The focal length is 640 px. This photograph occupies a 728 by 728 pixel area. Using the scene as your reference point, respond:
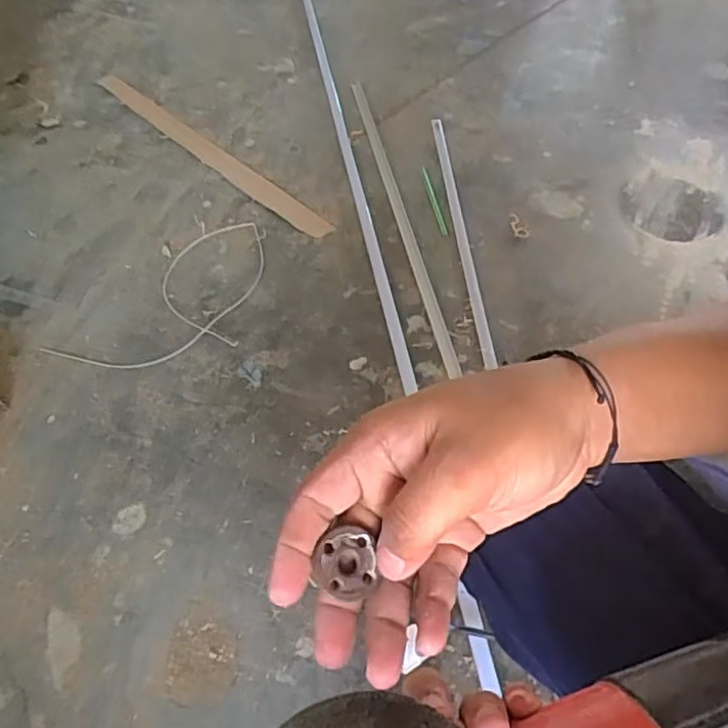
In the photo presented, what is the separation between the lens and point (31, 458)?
2.602ft

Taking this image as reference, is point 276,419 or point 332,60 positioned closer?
point 276,419

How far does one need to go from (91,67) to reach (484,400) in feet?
4.675

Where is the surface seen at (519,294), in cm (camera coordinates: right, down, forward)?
(22.5, -9.9, 92.8)

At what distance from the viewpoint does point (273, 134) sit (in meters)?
1.191

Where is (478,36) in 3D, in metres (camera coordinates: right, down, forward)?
(0.249, -0.715, 1.404)

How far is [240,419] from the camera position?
0.824 metres

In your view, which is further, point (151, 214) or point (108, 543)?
point (151, 214)

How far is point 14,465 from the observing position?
0.784m

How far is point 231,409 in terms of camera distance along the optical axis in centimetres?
83.2

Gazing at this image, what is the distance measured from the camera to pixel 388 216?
1.035m

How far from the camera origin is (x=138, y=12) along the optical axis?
1.526 metres

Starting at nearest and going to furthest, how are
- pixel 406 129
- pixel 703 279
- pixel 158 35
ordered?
pixel 703 279, pixel 406 129, pixel 158 35

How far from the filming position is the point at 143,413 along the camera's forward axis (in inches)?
32.83

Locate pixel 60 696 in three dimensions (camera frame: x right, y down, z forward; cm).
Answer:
(-29.8, 32.7, 63.2)

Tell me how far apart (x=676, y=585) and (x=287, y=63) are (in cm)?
127.5

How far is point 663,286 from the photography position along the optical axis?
93.7 centimetres

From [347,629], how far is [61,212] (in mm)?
1033

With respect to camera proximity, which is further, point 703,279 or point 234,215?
point 234,215

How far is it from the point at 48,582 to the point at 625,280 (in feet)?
2.784

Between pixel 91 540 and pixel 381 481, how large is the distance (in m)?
0.590

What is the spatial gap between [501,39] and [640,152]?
454mm

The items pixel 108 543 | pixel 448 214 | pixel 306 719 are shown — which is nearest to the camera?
pixel 306 719
